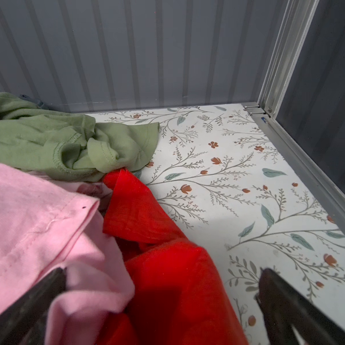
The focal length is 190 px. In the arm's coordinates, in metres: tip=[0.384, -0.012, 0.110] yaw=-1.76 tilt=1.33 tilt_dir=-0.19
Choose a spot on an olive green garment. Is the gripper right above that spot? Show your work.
Olive green garment: pixel (16, 140)
Going straight down, the gripper lands at: (161, 290)
Error right in the image: about -0.154 m
Error up in the image: about 0.138 m
Image right, in the arm's axes = (cos(yaw), sin(yaw)) = (cos(-1.76), sin(-1.76)) = (-0.188, -0.982)
Image up, in the arm's axes = (-sin(yaw), cos(yaw)) = (0.982, -0.188)
Move = error right * image right + error up * image up = -0.154 * (-0.188, -0.982) + 0.138 * (0.982, -0.188) = (0.164, 0.125) m
Goal = tip + move = (0.384, -0.012) + (0.164, 0.125) = (0.548, 0.113) m
Distance to move = sqrt(0.164^2 + 0.125^2) = 0.206 m
Lined up (within 0.02 m)? 0.206 >= 0.02, so no
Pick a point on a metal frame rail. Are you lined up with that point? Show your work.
Metal frame rail: pixel (344, 208)
Going straight down, the gripper lands at: (161, 290)
Error right in the image: about 0.246 m
Error up in the image: about 0.124 m
Image right, in the arm's axes = (cos(yaw), sin(yaw)) = (cos(-1.76), sin(-1.76)) = (-0.188, -0.982)
Image up, in the arm's axes = (-sin(yaw), cos(yaw)) = (0.982, -0.188)
Move = error right * image right + error up * image up = 0.246 * (-0.188, -0.982) + 0.124 * (0.982, -0.188) = (0.076, -0.265) m
Goal = tip + move = (0.384, -0.012) + (0.076, -0.265) = (0.460, -0.277) m
Distance to move = sqrt(0.076^2 + (-0.265)^2) = 0.276 m
Lined up (within 0.02 m)? 0.276 >= 0.02, so no
